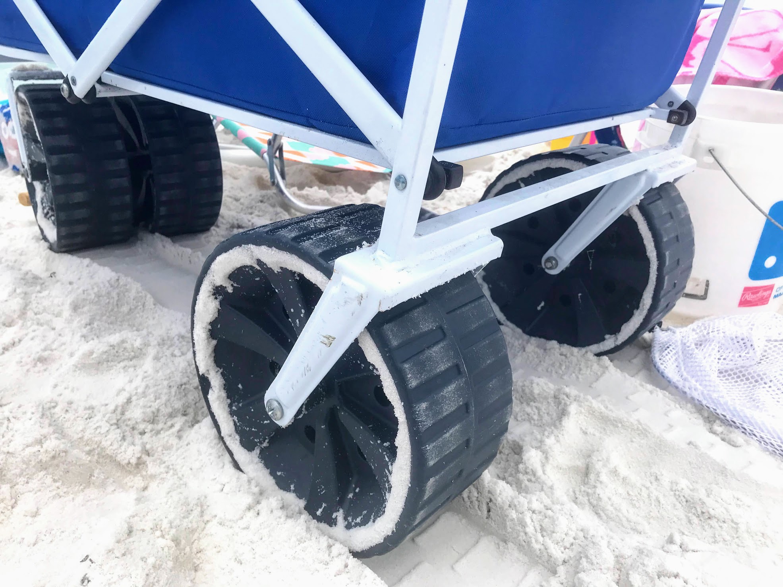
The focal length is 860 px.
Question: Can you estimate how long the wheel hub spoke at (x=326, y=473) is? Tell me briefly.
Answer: Estimated 10 centimeters.

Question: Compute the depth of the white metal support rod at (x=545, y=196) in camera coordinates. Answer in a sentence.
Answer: I'd say 73 centimeters.

